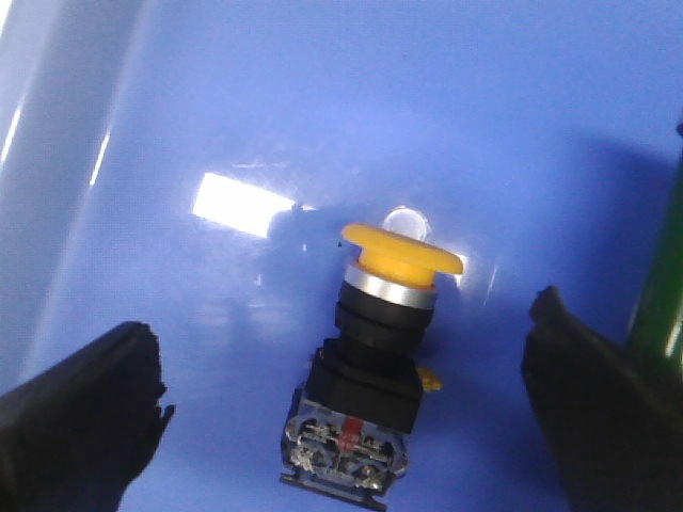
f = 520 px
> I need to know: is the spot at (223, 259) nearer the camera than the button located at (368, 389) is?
nope
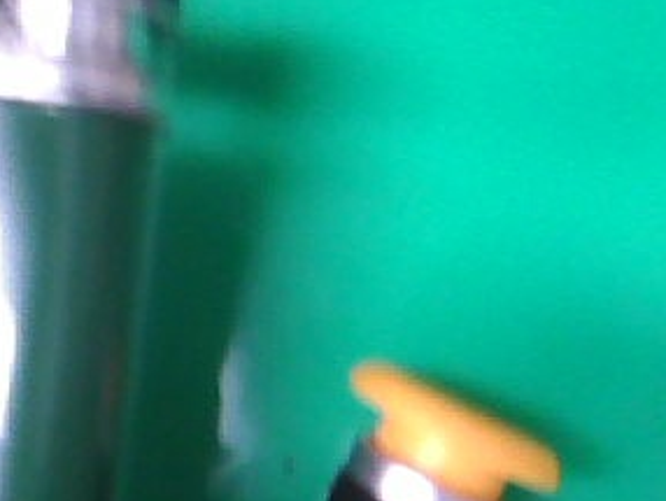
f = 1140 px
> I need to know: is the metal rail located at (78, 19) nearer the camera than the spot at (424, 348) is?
yep
